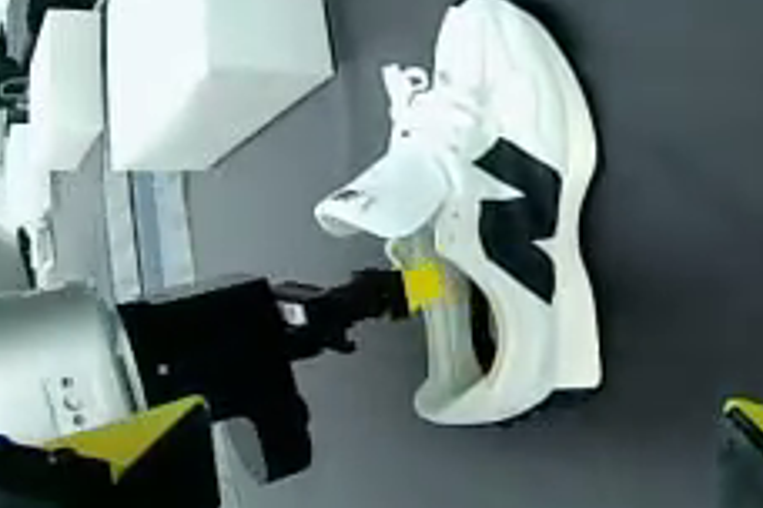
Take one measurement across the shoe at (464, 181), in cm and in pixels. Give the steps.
Actual size ≈ 24.3 cm
Opposite edges: (405, 69), (572, 385)
Size in the image = √((572 − 405)² + (385 − 69)²) = 357 px
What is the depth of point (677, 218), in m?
0.418
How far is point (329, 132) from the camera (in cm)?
71.2
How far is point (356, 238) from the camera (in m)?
0.678
